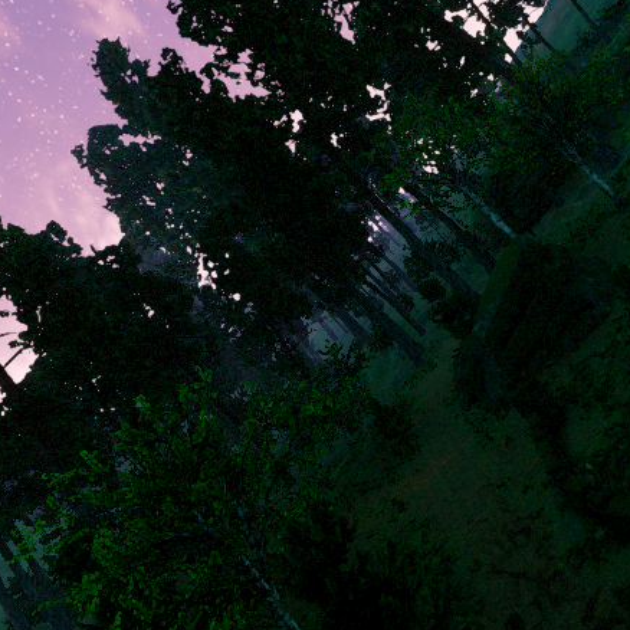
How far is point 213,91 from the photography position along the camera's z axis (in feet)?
141

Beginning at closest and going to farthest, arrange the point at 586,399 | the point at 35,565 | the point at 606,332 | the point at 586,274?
the point at 586,399 < the point at 606,332 < the point at 586,274 < the point at 35,565

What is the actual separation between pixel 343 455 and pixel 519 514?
23.1 meters

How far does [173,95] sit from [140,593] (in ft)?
127

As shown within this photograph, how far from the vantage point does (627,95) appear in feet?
130

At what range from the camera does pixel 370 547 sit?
69.3 ft

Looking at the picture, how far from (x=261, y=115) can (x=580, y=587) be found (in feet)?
129

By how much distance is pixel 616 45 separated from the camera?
42.0 metres

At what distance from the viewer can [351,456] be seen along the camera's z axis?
112 ft

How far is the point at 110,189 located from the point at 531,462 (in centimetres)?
7865

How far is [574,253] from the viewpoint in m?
23.1

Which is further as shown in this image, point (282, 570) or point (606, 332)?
point (606, 332)

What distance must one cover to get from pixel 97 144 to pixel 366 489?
7611 cm

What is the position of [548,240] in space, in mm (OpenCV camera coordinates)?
(18532, -5897, 34250)

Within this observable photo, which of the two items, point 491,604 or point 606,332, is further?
point 606,332

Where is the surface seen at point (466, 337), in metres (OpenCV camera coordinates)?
(8.30, 1.12, 24.45)

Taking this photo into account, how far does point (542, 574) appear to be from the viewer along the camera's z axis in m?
12.4

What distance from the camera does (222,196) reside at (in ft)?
247

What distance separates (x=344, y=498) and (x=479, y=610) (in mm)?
15485

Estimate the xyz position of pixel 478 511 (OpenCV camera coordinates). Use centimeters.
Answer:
(597, 696, 1691)

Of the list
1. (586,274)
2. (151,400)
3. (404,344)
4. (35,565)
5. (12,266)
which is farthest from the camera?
(35,565)

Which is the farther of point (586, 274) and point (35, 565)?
point (35, 565)

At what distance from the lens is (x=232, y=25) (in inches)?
1323
